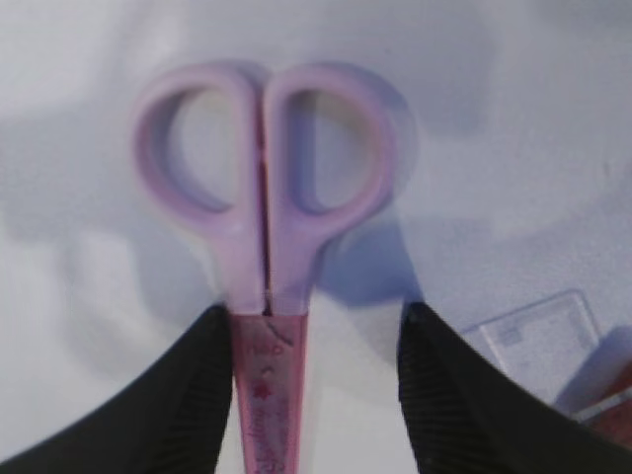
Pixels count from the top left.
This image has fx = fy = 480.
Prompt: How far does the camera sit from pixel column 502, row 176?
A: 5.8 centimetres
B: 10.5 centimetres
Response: B

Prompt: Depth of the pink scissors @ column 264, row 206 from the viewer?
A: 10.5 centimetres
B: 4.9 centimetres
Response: A

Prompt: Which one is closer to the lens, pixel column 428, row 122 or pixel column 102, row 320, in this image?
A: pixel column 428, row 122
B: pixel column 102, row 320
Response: A

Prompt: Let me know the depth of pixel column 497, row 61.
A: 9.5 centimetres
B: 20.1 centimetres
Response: A

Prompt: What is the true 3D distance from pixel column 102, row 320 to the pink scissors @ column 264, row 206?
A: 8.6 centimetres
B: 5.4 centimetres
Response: B

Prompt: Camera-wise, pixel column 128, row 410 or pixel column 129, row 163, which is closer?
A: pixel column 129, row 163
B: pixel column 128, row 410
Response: B

